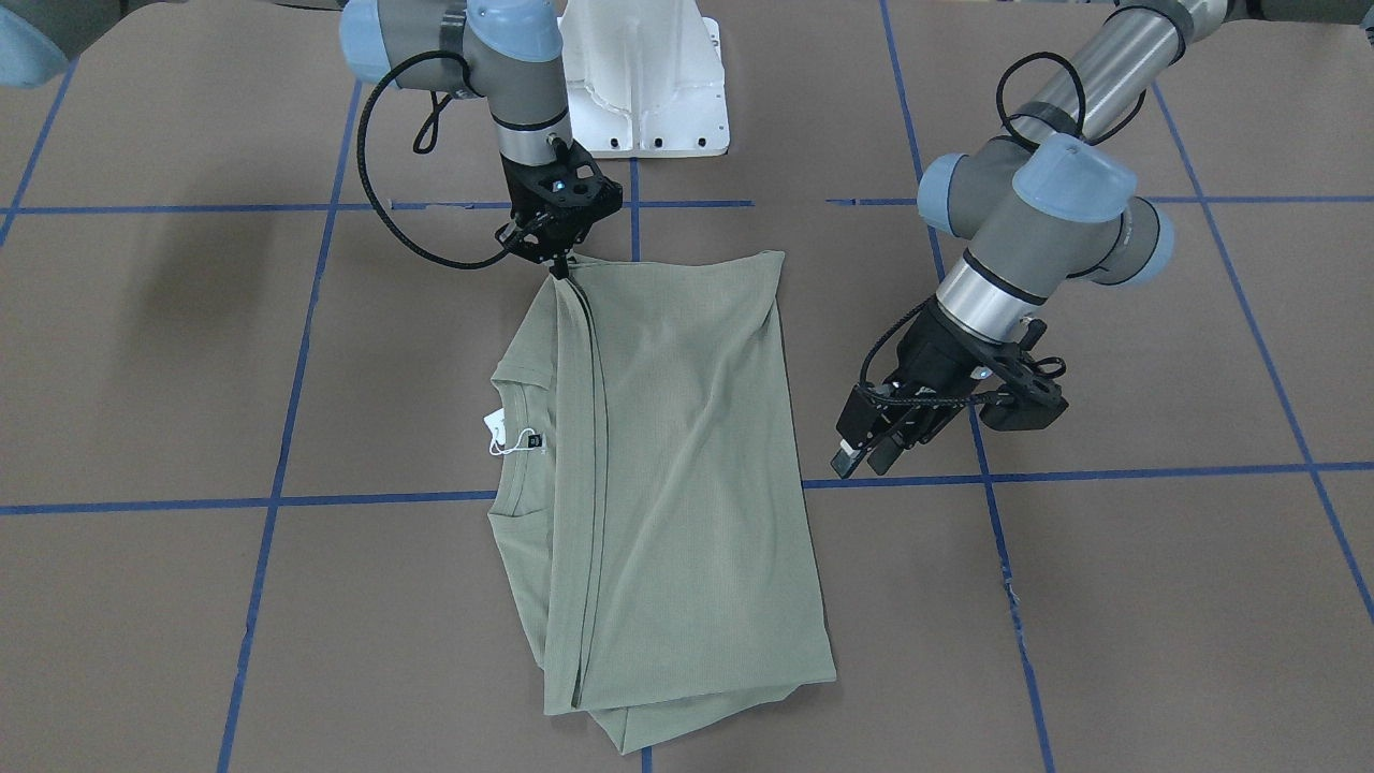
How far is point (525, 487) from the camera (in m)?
0.82
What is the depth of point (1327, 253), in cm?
101.5
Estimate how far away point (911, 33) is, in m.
1.16
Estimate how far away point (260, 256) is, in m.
0.94
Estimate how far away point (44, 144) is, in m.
0.99
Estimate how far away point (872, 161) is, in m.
1.05
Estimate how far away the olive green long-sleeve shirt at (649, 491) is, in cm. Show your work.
Edge pixels: (619, 256), (679, 726)
Physical size ≈ 54.5 cm
Size in pixels = √((679 − 619)² + (726 − 256)²) = 474 px
Focal length ≈ 740 px
Depth = focal length × physical size / size in pixels = 740 × 54.5 / 474 = 85.1 cm
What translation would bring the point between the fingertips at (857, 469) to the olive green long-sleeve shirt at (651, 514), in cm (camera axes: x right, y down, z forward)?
-20.3, 5.9, 9.3
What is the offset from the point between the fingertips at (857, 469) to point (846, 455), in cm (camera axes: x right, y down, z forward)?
-1.8, -1.7, -3.6
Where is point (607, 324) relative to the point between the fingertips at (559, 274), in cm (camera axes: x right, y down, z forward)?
5.7, 6.1, 0.3
